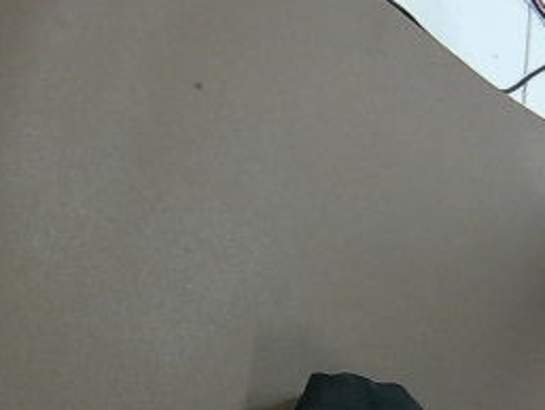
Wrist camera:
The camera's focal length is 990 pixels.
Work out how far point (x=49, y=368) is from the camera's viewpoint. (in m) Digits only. 0.29
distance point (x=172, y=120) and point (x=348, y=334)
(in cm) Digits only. 11
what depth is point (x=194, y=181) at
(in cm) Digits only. 36
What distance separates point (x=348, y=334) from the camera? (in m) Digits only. 0.38
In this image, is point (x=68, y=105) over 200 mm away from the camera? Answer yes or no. yes
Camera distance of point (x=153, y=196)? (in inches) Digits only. 14
